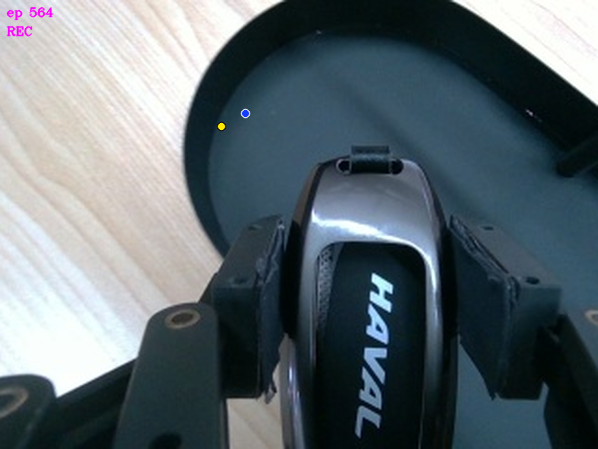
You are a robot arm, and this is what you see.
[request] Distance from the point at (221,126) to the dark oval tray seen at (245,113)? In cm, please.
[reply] 1.4
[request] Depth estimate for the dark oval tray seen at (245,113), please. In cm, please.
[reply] 20.9
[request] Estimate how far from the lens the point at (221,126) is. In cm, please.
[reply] 20.9
